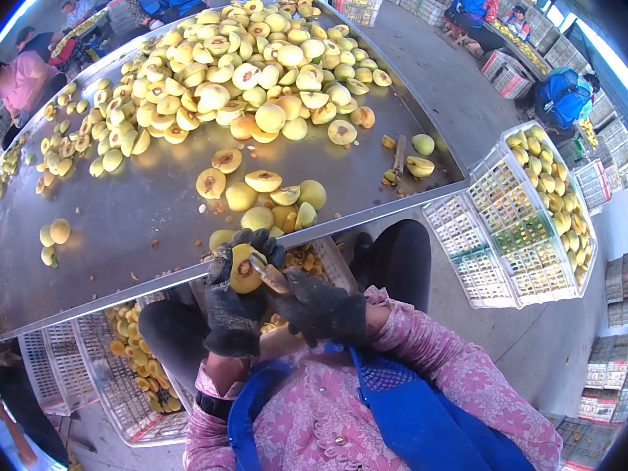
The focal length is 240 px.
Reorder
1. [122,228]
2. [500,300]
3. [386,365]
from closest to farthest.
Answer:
[386,365] < [122,228] < [500,300]

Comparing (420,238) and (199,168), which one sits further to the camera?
(199,168)

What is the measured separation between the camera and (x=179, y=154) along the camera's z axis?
0.489 meters

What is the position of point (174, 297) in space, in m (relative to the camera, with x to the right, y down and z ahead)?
(-0.475, 0.208, 0.702)

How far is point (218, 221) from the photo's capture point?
43.7 cm

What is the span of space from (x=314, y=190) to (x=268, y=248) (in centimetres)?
17.4

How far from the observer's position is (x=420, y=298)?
0.415 meters

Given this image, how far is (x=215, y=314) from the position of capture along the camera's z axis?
0.257m

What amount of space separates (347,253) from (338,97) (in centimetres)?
52.9

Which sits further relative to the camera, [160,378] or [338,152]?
[160,378]

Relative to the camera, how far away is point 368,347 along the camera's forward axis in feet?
0.920

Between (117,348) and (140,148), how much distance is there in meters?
0.706

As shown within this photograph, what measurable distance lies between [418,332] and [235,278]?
0.250 meters

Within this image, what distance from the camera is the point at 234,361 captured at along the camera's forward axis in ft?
0.861

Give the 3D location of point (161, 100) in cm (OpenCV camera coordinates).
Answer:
(-34.2, -31.1, 40.3)

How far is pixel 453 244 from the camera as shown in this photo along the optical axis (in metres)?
0.825

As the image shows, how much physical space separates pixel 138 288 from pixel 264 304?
258 mm

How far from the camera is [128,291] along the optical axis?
34.2 cm

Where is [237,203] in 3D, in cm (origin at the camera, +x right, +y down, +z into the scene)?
(-14.1, -6.0, 42.5)

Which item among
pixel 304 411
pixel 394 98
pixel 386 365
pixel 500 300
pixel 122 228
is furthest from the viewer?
pixel 500 300

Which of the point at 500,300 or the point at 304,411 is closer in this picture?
the point at 304,411

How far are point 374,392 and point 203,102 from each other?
1.864ft

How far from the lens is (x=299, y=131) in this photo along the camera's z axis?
486 millimetres
